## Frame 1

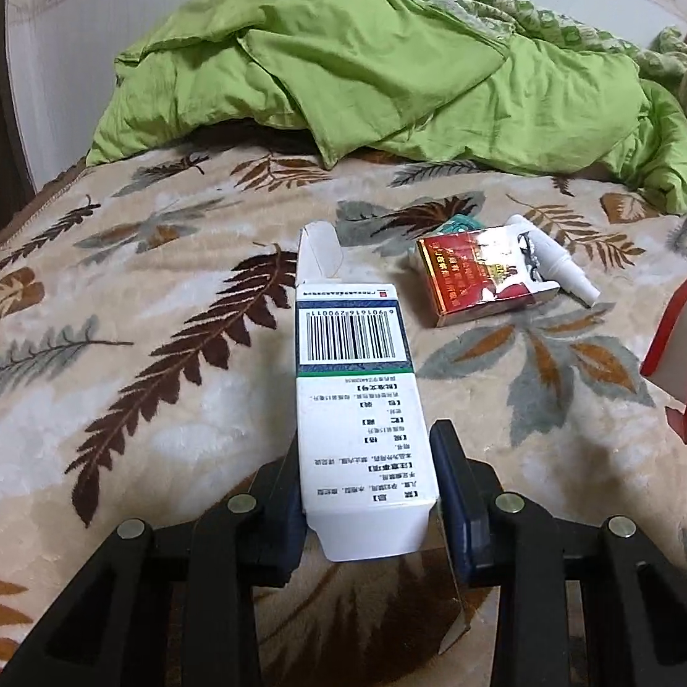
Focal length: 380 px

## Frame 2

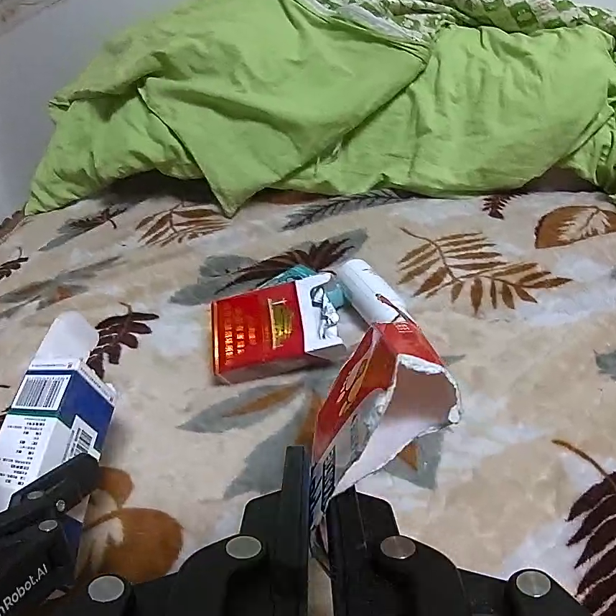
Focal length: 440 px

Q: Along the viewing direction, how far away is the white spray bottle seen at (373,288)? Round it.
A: 31 cm
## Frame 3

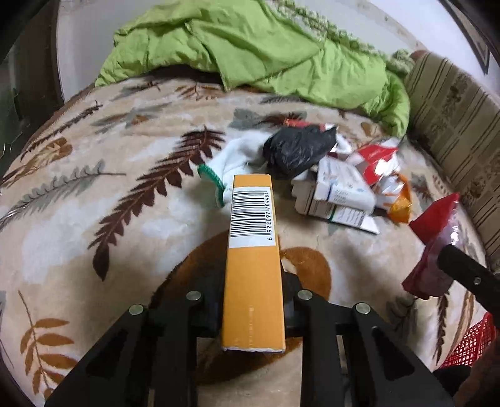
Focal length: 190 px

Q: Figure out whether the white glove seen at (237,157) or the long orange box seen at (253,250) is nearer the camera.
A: the long orange box
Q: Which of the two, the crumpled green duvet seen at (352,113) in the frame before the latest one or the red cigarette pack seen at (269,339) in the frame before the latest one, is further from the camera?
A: the crumpled green duvet
